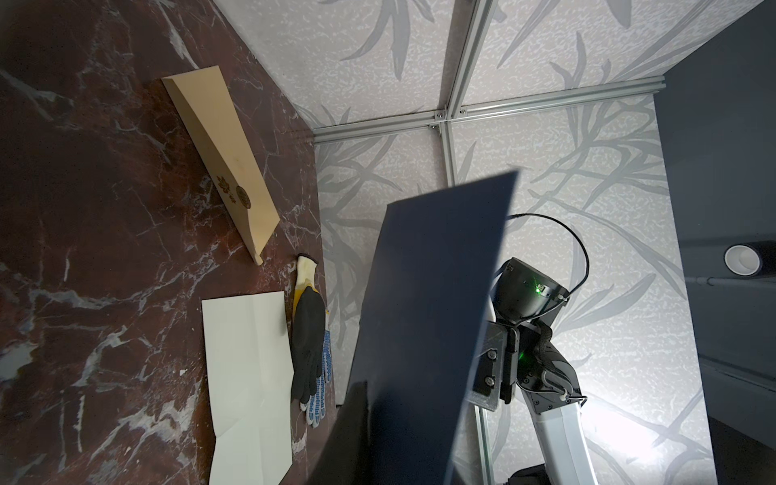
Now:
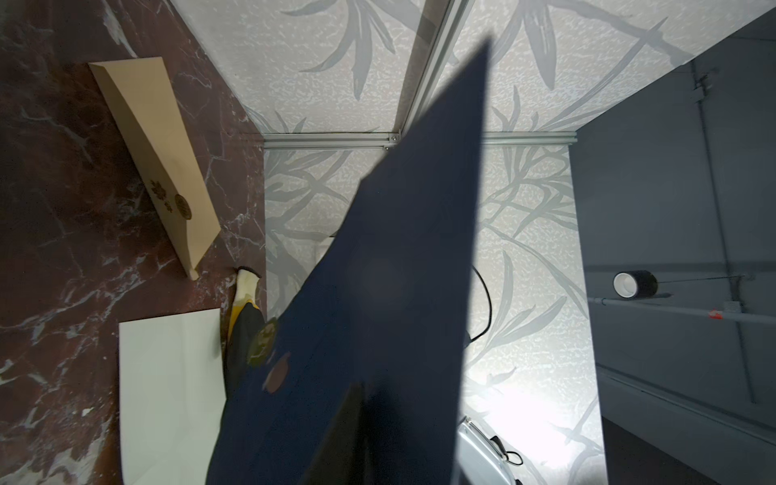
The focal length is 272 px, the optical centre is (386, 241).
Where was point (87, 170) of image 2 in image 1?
[167, 171]
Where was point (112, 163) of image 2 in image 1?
[185, 163]
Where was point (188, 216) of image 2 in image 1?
[248, 205]
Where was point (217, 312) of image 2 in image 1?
[282, 294]
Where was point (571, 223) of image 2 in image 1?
[660, 187]
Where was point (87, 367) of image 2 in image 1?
[180, 336]
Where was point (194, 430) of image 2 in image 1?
[268, 397]
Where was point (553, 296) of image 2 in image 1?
[638, 273]
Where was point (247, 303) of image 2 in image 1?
[307, 287]
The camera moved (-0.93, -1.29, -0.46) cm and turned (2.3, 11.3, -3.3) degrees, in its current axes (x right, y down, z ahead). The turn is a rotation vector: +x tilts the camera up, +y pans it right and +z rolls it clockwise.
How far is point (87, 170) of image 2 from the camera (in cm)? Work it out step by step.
Match in image 1: (167, 171)
Lens distortion: small
Without the rotation = (167, 171) rotated by (-2.3, -11.3, 3.3) degrees = (69, 152)
Disparity in x = 69 - 87 = -18 px
Pixels from centre = 69 - 386 = -317 px
Depth = (focal length · move right - pixels from centre · move ahead) / disparity = (272 · (-0.93) - (-317) · (-0.46)) / (-18) = (-252.96 - 145.82) / (-18) = -398.78 / (-18) = 22.2 cm
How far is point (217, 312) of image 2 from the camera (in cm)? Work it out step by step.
Match in image 1: (282, 294)
Lens distortion: small
Without the rotation = (282, 294) rotated by (-2.3, -11.3, 3.3) degrees = (210, 303)
Disparity in y = 303 - 312 = -9 px, too small to triangulate
Estimated depth ≈ 41.8 cm
